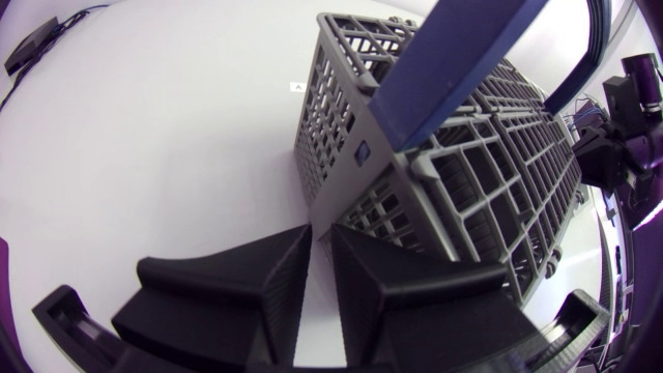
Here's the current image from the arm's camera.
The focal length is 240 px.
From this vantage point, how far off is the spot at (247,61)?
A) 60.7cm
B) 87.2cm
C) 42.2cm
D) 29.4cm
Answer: D) 29.4cm
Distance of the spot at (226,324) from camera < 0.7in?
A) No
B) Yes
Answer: A) No
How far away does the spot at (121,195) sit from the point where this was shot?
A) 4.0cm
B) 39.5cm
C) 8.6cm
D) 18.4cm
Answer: D) 18.4cm
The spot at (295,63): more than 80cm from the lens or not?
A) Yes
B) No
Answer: B) No
